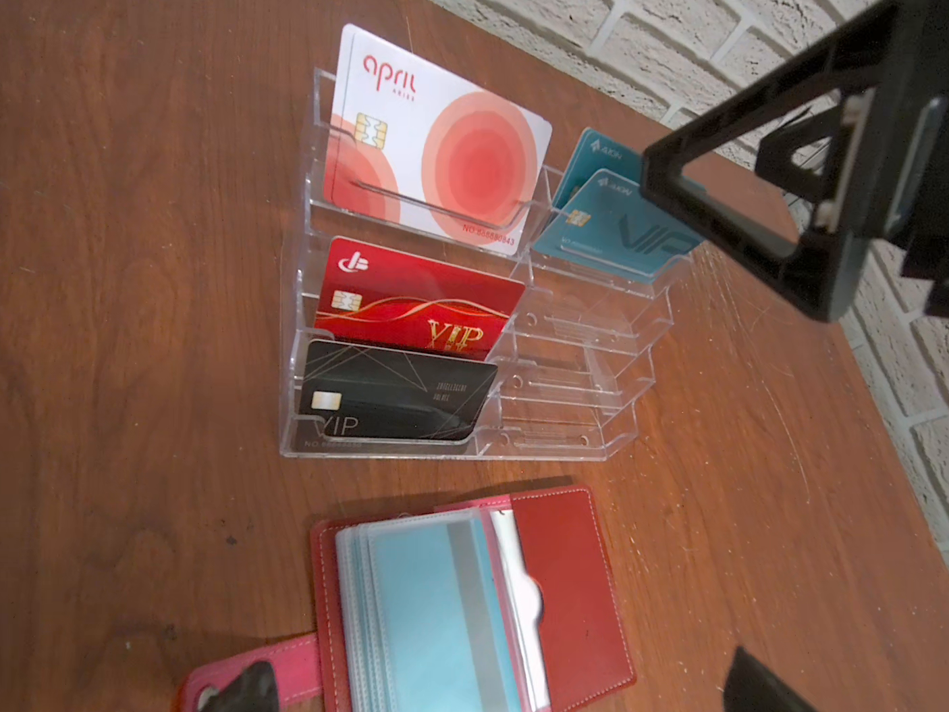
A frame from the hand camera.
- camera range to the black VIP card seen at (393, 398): 208 millimetres
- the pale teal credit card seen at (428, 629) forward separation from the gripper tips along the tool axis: 74 millimetres
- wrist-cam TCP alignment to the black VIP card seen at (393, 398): left by 48 millimetres, then up by 3 millimetres
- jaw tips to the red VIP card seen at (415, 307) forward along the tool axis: 139 millimetres
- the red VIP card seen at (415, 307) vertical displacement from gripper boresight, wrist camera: up by 39 millimetres
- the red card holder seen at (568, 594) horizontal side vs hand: right
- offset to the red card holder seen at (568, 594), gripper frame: right by 37 millimetres, then down by 99 millimetres, then forward by 117 millimetres
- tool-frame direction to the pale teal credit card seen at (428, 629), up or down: down
